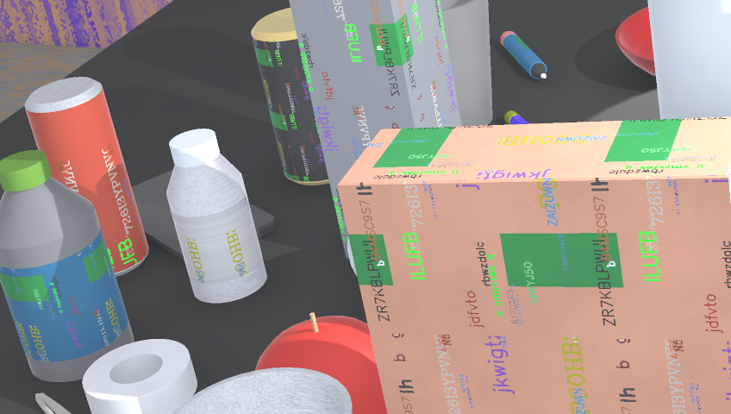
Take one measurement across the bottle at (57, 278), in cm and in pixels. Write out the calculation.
Physical size: about 13.9 cm
Opposite edges: (19, 153), (85, 370)
Size in pixels = sqrt((85 - 19)^2 + (370 - 153)^2) = 227 px
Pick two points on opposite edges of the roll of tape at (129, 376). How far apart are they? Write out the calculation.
Physical size: about 6.6 cm
Opposite edges: (84, 376), (195, 376)
Size in pixels = 195 - 84 = 111 px
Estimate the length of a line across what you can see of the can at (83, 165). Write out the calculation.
Physical size: about 14.0 cm
Opposite edges: (58, 80), (117, 275)
Size in pixels = sqrt((117 - 58)^2 + (275 - 80)^2) = 204 px
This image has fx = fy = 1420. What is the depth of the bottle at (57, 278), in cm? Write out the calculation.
Depth = focal length * physical size / size in pixels = 1420 * 13.9 / 227 = 87.0 cm
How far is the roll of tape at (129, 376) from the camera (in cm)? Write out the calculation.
Depth = focal length * physical size / size in pixels = 1420 * 6.6 / 111 = 84.4 cm
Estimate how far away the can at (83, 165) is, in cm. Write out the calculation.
Depth = focal length * physical size / size in pixels = 1420 * 14.0 / 204 = 97.5 cm
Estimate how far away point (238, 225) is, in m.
0.912
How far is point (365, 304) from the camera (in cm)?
61.6
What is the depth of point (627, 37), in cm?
113.9
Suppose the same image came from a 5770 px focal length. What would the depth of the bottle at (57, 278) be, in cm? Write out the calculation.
Depth = focal length * physical size / size in pixels = 5770 * 13.9 / 227 = 353.3 cm
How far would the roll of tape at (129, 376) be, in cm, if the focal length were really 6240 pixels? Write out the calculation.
Depth = focal length * physical size / size in pixels = 6240 * 6.6 / 111 = 371.0 cm
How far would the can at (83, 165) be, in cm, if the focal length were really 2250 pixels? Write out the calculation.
Depth = focal length * physical size / size in pixels = 2250 * 14.0 / 204 = 154.4 cm
